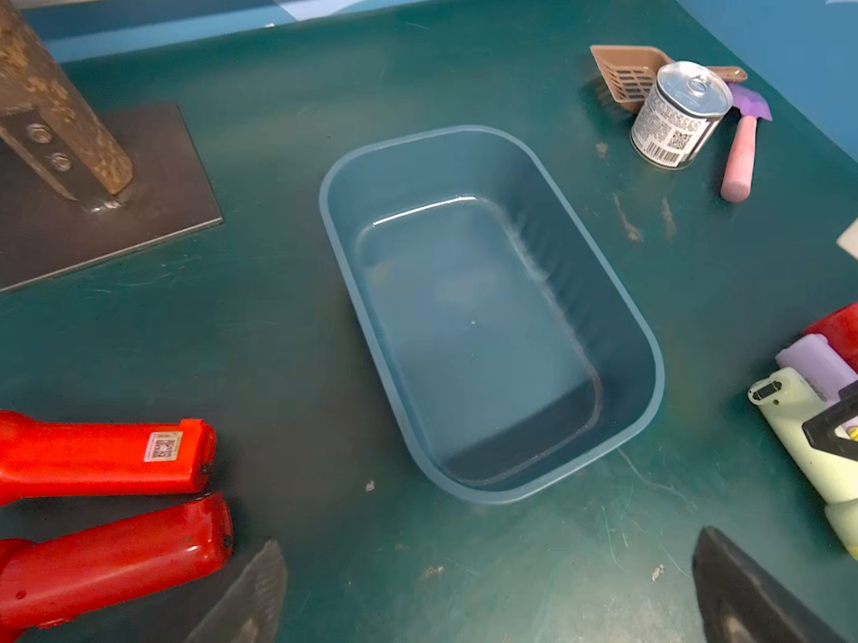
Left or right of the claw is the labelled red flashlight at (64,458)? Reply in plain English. Compared with the jaws, the labelled red flashlight at (64,458) is off to the left.
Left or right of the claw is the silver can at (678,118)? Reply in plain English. Compared with the jaws, the silver can at (678,118) is off to the right.
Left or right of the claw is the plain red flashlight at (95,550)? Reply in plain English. Compared with the jaws, the plain red flashlight at (95,550) is off to the left.
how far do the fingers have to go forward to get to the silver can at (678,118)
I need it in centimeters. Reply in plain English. Counting only the direction the gripper points, the silver can at (678,118) is ahead of the jaw tips by 35.2 cm.
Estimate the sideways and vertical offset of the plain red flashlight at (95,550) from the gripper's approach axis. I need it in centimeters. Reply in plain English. In the end effector's frame, pointing the fingers straight at the plain red flashlight at (95,550) calls for a shift of 18.4 cm to the left and 9.8 cm down.
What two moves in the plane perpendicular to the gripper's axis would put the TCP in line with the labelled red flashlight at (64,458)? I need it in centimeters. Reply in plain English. The in-plane displacement from the gripper axis to the labelled red flashlight at (64,458) amounts to 21.1 cm to the left and 7.2 cm down.
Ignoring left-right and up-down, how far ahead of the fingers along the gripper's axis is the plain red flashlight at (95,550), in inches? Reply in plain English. The along-axis distance from the fingertips to the plain red flashlight at (95,550) works out to 2.3 in.
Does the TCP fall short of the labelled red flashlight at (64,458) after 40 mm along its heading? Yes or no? yes
